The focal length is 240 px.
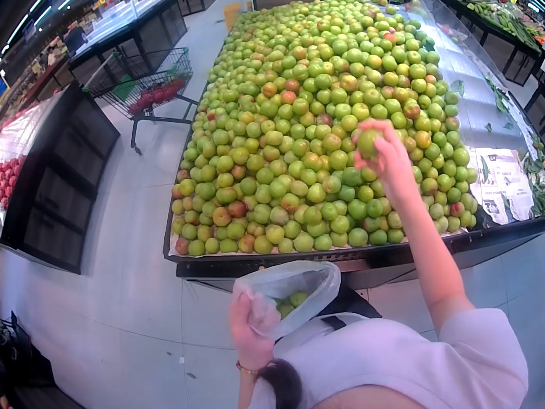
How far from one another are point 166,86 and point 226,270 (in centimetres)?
145.1

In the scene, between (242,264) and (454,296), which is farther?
(242,264)

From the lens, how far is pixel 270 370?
0.232m

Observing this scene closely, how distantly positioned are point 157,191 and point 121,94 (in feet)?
2.716

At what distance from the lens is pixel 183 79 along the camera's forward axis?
1.491m

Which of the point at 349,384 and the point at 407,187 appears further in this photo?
the point at 407,187

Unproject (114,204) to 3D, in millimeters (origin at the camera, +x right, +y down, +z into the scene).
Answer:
(-1368, 0, 1699)

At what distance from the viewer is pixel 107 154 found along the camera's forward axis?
5.995ft

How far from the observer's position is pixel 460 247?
50.8cm

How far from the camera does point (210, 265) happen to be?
591mm

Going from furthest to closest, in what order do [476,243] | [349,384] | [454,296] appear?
[476,243] > [454,296] > [349,384]

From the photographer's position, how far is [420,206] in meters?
0.279

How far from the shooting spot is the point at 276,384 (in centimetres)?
20.5

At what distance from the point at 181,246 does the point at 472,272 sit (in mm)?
1725

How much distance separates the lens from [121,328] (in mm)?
1281

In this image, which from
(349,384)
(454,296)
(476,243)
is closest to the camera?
(349,384)

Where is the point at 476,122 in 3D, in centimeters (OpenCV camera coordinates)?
(65.1, -27.5, 51.6)

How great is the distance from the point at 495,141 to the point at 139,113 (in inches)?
86.59

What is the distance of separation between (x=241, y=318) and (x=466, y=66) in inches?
38.20

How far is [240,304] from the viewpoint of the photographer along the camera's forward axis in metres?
0.292

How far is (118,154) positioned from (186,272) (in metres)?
1.958

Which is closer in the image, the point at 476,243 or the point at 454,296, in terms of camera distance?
the point at 454,296

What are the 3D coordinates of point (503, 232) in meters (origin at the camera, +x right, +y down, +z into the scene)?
(0.685, 0.084, 0.444)
